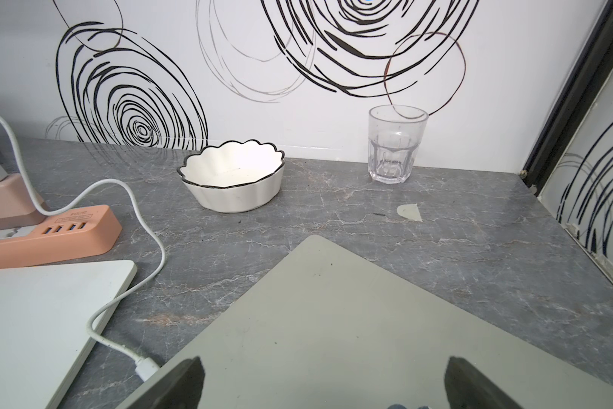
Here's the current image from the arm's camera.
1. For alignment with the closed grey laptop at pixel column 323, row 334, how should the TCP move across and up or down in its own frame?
left by 0.3 cm, down by 6.9 cm
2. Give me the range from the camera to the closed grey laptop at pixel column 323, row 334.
19.6 cm
